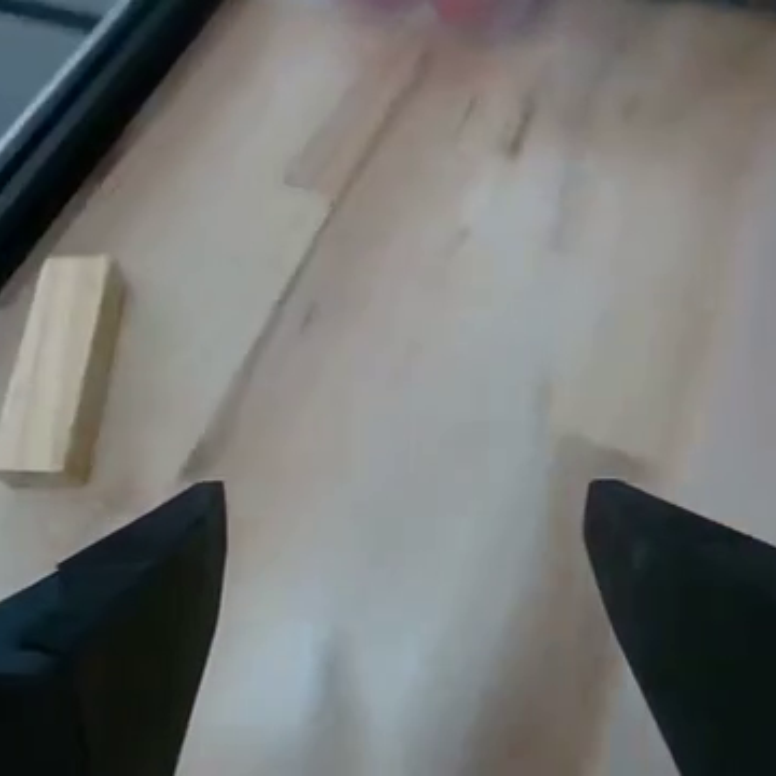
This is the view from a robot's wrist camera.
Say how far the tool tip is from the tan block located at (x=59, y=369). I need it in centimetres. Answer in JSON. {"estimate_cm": 14.7}
